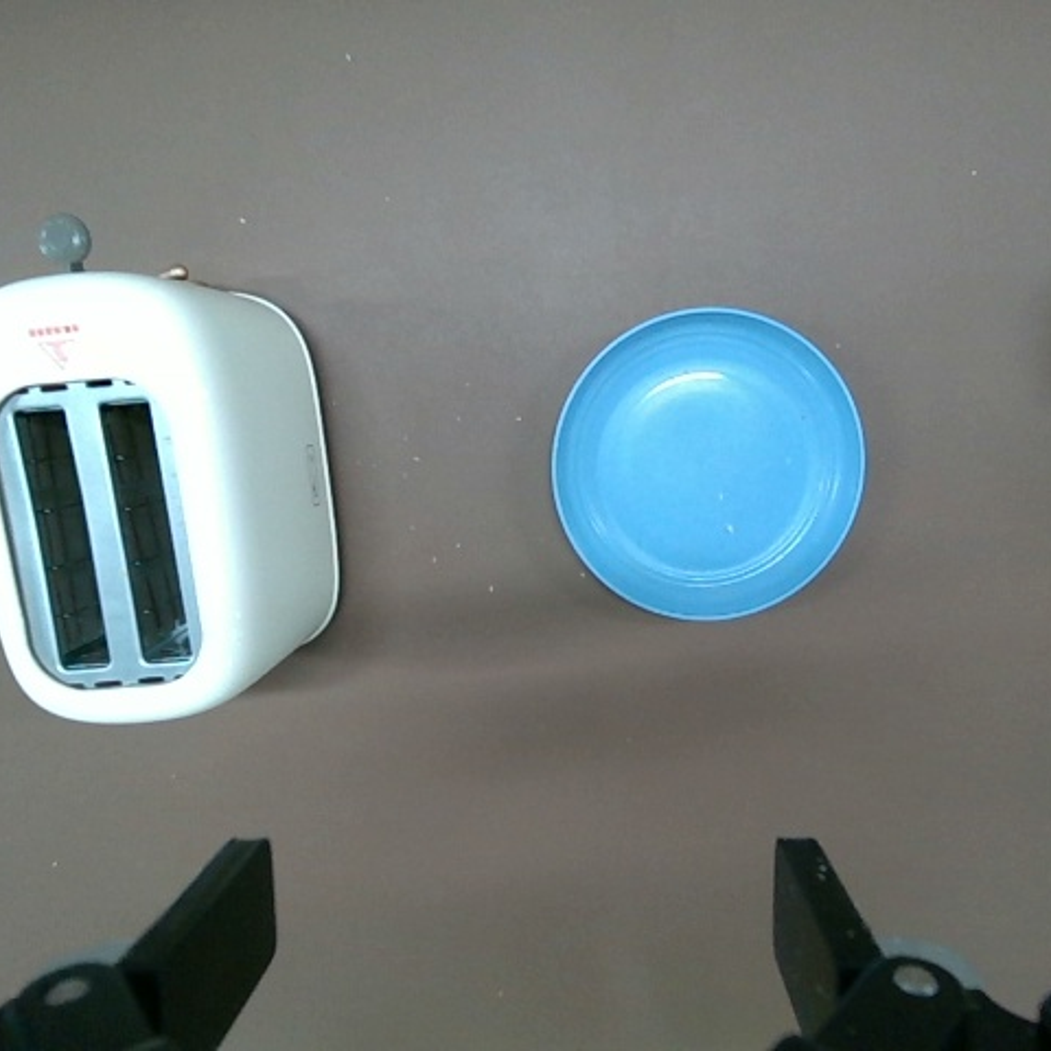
Measure the width of the blue plate @ [708, 436] from the image.

approximately 19.9 cm

The toaster @ [139, 414] and the blue plate @ [708, 436]: distance?

approximately 33.0 cm

In this picture, how far from the camera is the blue plate @ [708, 436]?

approximately 55.2 cm

